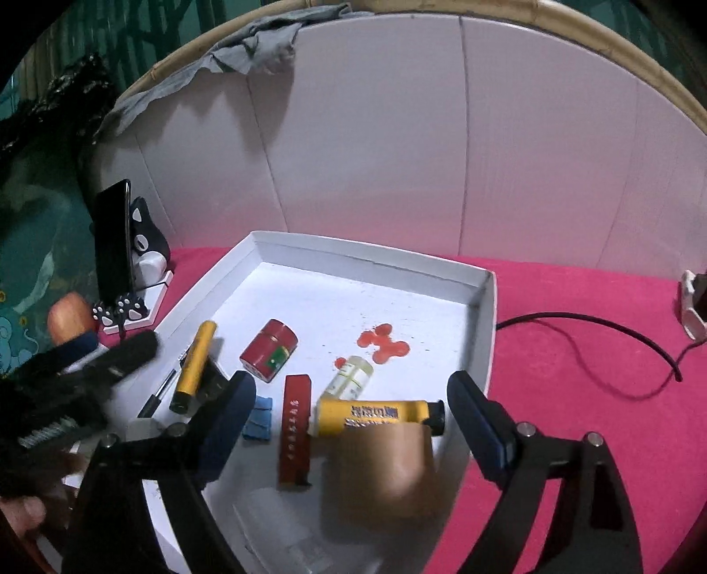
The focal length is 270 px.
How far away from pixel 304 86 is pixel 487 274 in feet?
0.739

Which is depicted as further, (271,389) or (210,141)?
(210,141)

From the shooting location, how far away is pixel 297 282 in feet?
0.897

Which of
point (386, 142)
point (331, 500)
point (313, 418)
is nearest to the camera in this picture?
point (331, 500)

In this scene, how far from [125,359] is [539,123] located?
33.5cm

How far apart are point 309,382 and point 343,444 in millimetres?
65

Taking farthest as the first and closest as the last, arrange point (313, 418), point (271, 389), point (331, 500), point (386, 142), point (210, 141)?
point (210, 141) > point (386, 142) > point (271, 389) > point (313, 418) > point (331, 500)

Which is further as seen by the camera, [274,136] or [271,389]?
[274,136]

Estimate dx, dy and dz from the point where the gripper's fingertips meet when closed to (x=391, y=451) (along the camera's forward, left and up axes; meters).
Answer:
(-0.020, -0.017, -0.033)

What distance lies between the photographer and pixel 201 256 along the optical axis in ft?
1.107

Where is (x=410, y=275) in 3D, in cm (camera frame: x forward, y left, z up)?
(23.3, -5.2, 2.0)

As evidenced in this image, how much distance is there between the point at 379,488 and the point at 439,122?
0.846 ft

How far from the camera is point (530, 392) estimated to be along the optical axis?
0.163 metres

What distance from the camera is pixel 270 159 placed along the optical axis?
0.800 feet

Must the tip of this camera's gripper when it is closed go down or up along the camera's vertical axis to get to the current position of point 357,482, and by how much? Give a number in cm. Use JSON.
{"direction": "down", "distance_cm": 4.8}

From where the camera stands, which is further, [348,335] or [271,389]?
[348,335]

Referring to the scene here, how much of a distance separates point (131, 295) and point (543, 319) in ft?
1.397

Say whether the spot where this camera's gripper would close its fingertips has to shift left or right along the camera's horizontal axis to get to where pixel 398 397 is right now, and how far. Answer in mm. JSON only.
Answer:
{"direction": "right", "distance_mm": 32}

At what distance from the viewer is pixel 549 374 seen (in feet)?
0.550

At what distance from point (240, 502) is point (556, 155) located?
1.228ft

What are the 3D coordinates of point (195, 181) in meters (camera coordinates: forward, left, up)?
(0.274, 0.191, 0.144)

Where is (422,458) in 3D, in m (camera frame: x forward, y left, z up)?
(0.108, -0.034, -0.075)

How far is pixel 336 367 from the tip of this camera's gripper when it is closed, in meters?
0.074

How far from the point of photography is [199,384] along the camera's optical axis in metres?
0.178

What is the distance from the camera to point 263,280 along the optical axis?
28.3 cm

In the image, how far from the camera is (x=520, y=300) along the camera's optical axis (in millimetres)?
224

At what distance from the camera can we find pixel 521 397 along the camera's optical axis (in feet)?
0.531
